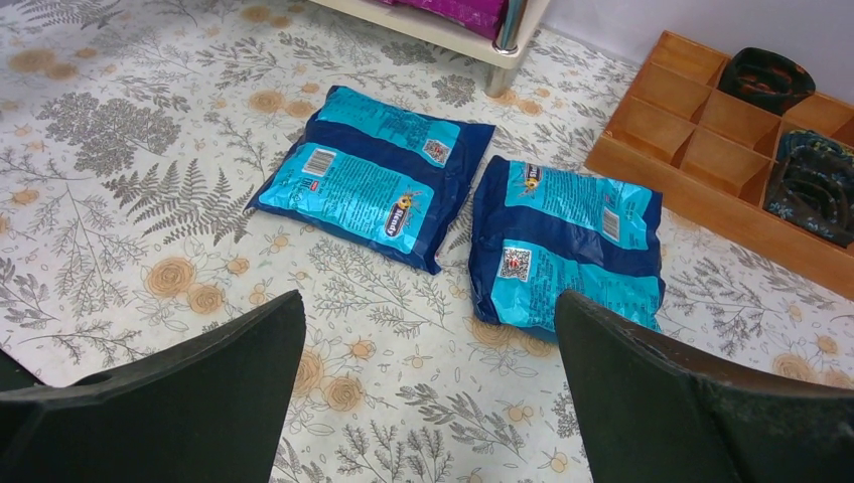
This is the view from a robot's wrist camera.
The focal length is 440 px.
Query: How far past the fingertips, in the pointing direction, is the purple bag seen at (484, 22)?
A: 203.6 cm
B: 119.2 cm
C: 40.9 cm
D: 69.8 cm
Result: C
Query: How far do I need to slide sideways to line up with the purple bag seen at (484, 22)?
A: left 5.9 cm
B: right 5.9 cm
Result: B
